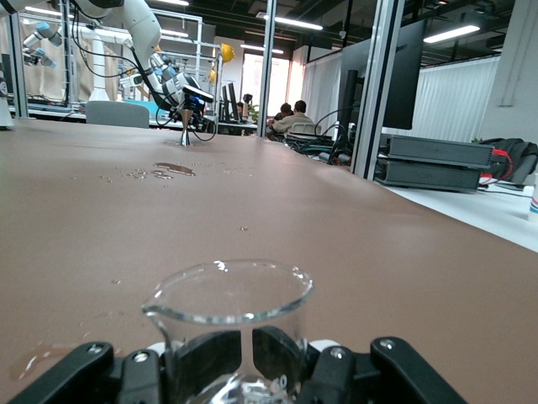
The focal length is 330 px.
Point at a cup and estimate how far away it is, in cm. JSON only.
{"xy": [229, 317], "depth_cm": 10.0}
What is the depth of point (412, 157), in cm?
77.9
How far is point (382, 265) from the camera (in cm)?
30.0
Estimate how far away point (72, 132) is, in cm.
114.4
